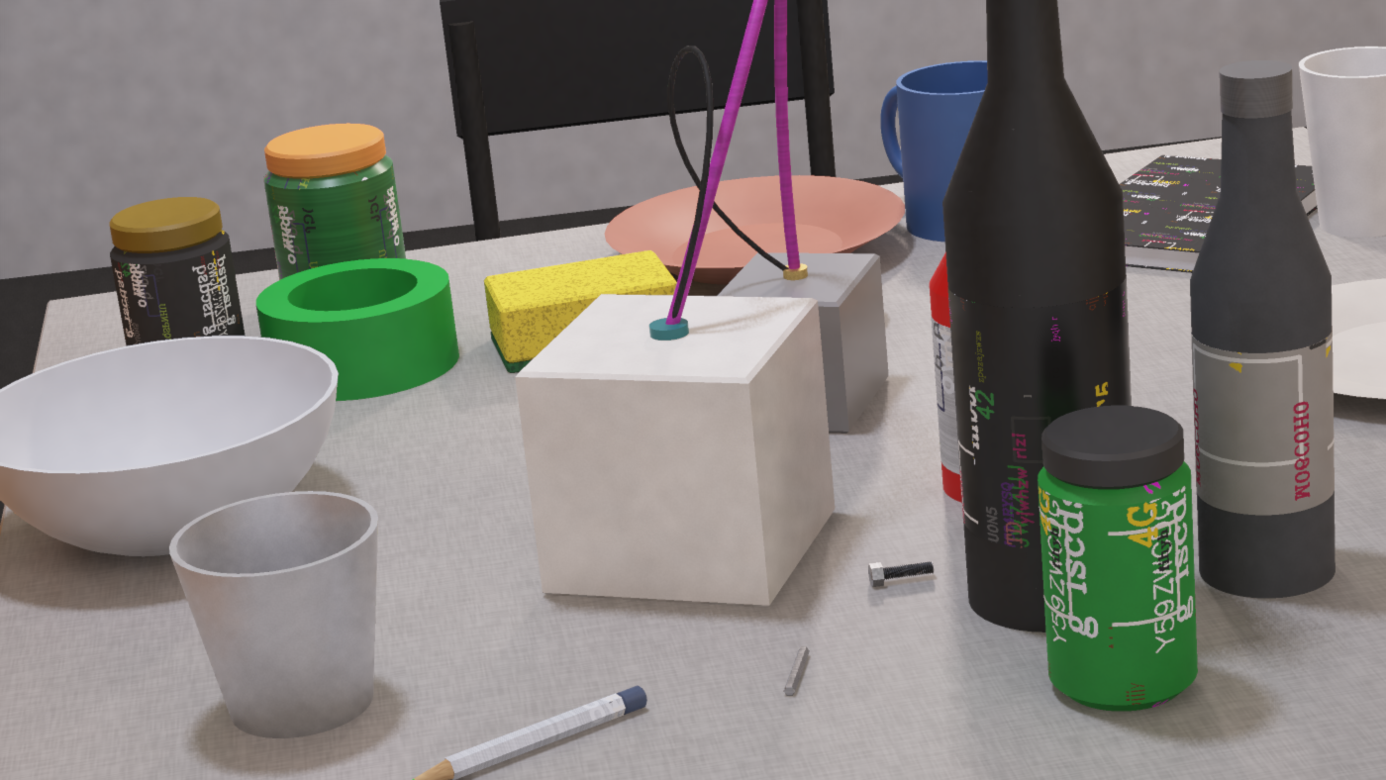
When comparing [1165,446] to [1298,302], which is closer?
[1165,446]

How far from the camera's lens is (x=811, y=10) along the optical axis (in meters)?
2.931

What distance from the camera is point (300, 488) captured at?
1412mm

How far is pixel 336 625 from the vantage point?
44.44 inches

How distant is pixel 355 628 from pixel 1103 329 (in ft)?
1.114

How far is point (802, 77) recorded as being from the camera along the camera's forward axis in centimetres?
296.9

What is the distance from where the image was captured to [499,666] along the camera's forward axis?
1191 mm

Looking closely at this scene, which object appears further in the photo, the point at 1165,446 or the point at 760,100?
the point at 760,100

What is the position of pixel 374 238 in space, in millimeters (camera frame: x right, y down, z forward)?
(-195, -93, 1647)

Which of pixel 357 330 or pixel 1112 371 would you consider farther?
pixel 357 330

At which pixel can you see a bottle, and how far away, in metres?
[1262,358], 1.142 metres

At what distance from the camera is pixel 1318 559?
46.49 inches

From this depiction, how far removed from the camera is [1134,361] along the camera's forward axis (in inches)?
57.86

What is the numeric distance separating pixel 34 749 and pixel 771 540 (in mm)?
337

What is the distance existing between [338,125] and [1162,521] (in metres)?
0.773

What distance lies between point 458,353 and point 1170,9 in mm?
3685

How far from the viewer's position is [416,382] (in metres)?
1.541

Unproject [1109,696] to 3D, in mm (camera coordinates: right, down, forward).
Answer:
(169, 124, 1089)
